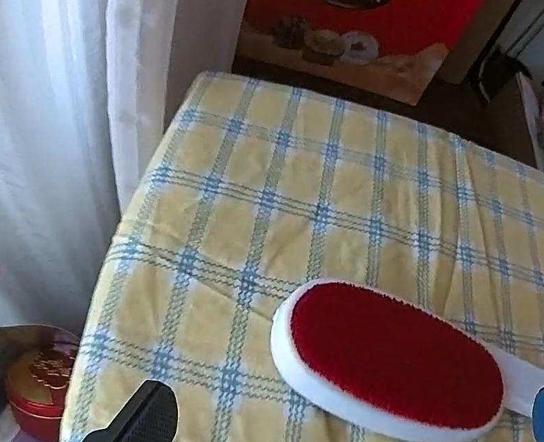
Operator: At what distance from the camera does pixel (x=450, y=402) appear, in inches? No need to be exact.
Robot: 6 inches
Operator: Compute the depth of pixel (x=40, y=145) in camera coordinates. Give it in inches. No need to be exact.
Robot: 11 inches
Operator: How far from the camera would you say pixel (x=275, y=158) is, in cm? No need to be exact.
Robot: 24 centimetres
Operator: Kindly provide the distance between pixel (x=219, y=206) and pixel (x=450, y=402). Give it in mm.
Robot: 140 millimetres
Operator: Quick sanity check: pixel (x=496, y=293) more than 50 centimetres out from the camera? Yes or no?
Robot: no
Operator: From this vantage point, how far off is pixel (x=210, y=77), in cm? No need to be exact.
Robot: 27 centimetres
